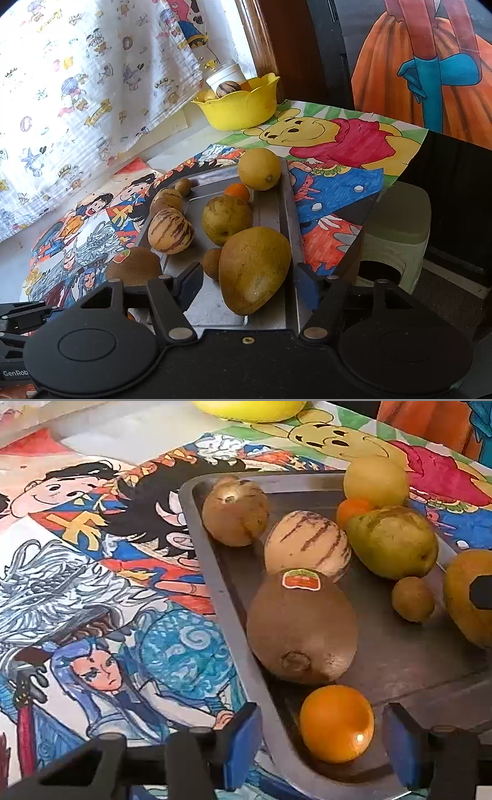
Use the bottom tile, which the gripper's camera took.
[request] Is the orange seen at [336, 723] less than 35 cm from the camera? (Y/N)
[reply] Y
[request] Which has the lower depth value, the metal tray seen at [429, 666] or the surface at [110, 550]?
[reply] the metal tray seen at [429, 666]
[request] Nearer to camera: the mango seen at [469, 621], or the big brown stickered fruit seen at [302, 626]?
[reply] the big brown stickered fruit
